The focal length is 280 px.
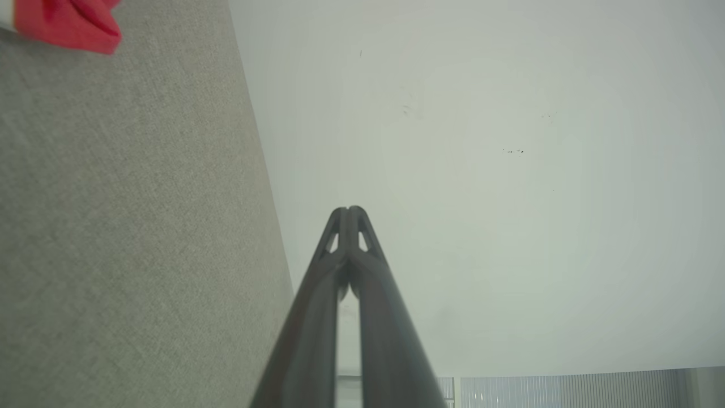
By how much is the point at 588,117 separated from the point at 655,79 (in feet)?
0.476

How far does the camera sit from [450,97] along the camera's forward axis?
561mm

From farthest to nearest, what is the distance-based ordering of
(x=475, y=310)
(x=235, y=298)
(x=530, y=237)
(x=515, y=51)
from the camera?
(x=475, y=310), (x=530, y=237), (x=515, y=51), (x=235, y=298)

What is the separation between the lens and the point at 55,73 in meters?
0.121

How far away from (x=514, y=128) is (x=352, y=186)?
38.4 centimetres

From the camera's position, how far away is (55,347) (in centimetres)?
12.3

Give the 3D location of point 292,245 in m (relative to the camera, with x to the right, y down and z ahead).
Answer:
(-0.188, 0.137, 0.773)

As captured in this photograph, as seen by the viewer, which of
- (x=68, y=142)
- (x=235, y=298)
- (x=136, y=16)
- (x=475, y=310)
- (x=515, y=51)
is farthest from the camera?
(x=475, y=310)

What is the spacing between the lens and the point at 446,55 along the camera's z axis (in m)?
0.517

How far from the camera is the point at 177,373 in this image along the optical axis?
20.4cm

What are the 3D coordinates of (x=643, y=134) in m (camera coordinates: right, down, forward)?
(0.658, -0.143, 0.613)

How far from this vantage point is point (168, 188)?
0.197 m

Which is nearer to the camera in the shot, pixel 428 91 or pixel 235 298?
pixel 235 298

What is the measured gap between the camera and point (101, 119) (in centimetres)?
14.5

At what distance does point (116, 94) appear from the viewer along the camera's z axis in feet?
0.507

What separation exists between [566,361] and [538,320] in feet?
0.954

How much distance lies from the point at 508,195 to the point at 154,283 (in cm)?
73.5

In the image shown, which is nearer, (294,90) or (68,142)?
(68,142)

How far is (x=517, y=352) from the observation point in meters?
1.003

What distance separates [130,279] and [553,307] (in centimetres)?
112.1

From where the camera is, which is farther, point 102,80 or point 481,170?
point 481,170

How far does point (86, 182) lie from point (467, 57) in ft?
1.877

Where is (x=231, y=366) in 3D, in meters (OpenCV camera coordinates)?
(-0.134, 0.178, 0.284)
